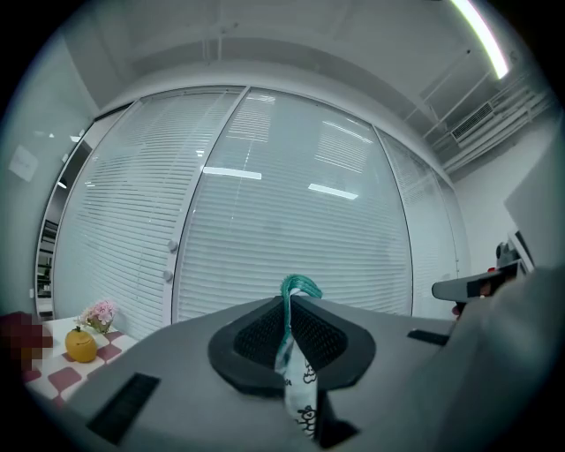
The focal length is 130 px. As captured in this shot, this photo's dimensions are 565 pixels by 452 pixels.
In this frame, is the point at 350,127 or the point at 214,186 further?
the point at 350,127

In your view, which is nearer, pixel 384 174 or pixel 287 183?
pixel 287 183

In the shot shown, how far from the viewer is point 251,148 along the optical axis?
54.4 centimetres

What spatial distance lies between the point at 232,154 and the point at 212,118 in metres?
0.334

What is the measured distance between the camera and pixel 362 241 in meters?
0.532

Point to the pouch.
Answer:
[296,379]

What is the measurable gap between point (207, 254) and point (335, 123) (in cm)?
108.2

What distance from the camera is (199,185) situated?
0.448 metres

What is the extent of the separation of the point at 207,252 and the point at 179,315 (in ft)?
0.787

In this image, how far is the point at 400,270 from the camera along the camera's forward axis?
0.536m

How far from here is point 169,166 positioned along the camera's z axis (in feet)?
1.456

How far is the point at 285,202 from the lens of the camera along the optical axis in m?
0.506

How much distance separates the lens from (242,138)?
55.3cm

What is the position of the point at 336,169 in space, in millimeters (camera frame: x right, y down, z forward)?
(262, -290, 615)

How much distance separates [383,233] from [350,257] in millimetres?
249

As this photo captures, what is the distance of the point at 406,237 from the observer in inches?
23.66

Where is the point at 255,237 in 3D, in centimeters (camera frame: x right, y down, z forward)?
(-9.8, 3.5, 44.7)

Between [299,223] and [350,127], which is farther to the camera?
[350,127]
